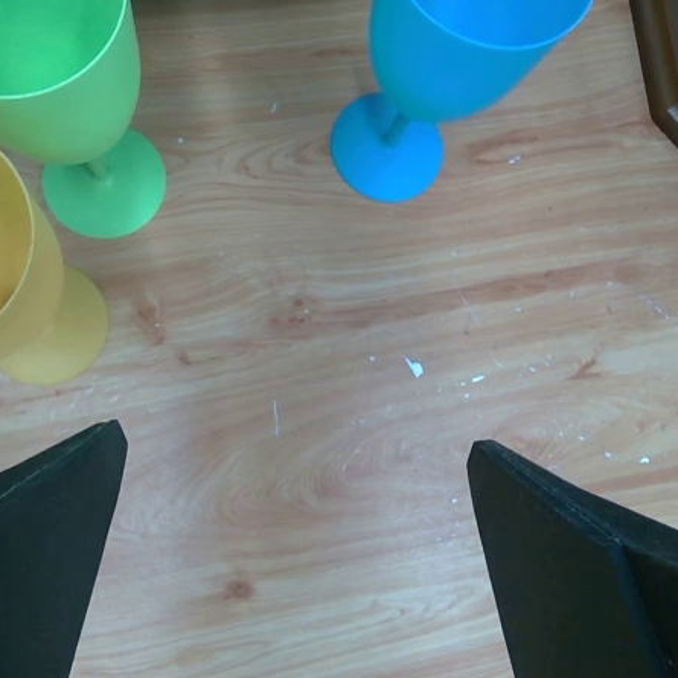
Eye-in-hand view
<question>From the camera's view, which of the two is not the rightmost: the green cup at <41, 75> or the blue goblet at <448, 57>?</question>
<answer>The green cup</answer>
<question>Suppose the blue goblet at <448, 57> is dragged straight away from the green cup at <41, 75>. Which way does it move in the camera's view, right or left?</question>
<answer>Right</answer>
